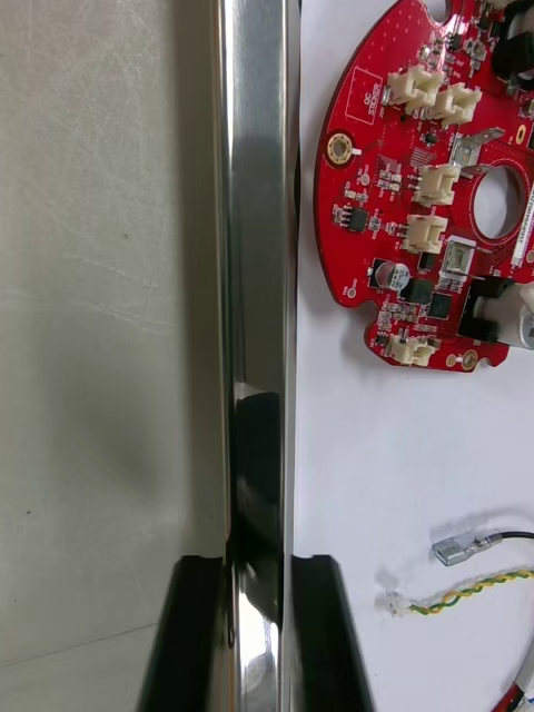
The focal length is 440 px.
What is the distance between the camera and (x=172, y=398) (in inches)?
4.44

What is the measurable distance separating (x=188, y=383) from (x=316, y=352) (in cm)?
3.8

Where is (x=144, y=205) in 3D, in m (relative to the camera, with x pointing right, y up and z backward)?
(-0.026, 0.034, -0.100)

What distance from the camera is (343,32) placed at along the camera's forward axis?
0.106 metres

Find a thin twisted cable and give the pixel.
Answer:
(473,589)

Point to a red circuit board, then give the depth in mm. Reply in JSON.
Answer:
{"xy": [428, 200], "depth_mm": 114}

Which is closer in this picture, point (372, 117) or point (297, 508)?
point (372, 117)

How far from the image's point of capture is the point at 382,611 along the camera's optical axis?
15.3 centimetres

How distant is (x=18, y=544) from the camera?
111 mm

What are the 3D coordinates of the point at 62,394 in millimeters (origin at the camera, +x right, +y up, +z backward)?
(-47, -9, -105)

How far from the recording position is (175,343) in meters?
0.109

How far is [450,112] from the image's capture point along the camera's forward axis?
0.107m

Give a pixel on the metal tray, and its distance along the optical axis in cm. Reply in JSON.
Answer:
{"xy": [259, 224], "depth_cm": 10.3}

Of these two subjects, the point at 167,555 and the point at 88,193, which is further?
the point at 167,555

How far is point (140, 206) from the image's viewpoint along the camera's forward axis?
9.9 centimetres

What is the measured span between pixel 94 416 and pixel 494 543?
0.144 meters

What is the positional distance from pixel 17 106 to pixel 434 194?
0.321ft

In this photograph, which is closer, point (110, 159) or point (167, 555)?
point (110, 159)

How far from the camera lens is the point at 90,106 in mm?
92

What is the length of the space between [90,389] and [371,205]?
3.31 inches
